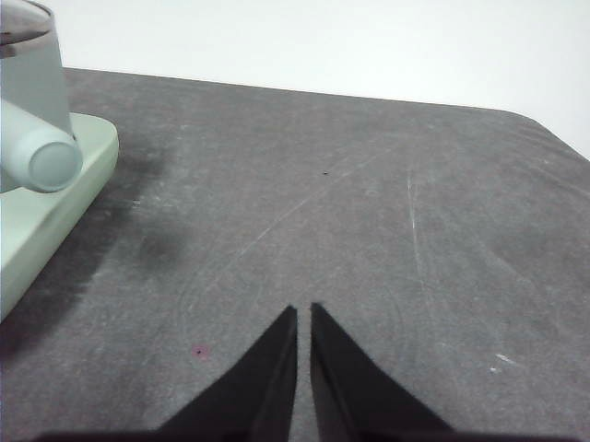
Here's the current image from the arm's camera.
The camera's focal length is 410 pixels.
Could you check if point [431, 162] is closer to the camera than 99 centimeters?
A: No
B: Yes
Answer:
B
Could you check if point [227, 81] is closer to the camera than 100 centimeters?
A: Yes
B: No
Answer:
A
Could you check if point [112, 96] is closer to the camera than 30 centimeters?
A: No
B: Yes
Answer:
A
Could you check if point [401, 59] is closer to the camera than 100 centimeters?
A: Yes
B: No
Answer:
A
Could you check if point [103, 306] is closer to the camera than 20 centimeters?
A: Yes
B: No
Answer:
B
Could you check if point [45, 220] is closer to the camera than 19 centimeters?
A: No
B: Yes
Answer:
A
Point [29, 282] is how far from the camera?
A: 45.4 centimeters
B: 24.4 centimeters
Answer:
B
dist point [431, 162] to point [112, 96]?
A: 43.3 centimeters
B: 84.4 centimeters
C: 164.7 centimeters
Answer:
A
